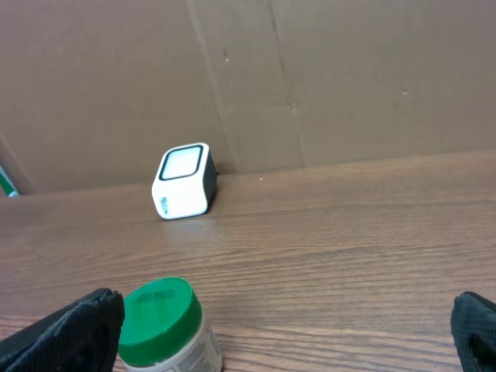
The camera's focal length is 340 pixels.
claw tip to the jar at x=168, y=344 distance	183 mm
